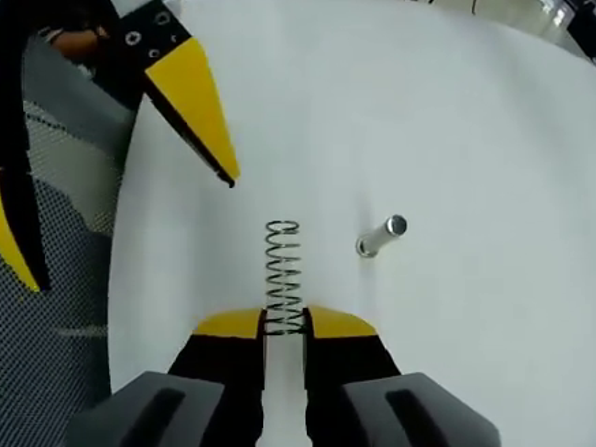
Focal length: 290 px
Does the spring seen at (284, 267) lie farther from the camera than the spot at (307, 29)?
No.
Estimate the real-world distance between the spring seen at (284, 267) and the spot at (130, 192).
~135 mm.
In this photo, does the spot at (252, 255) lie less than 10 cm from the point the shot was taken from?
No.
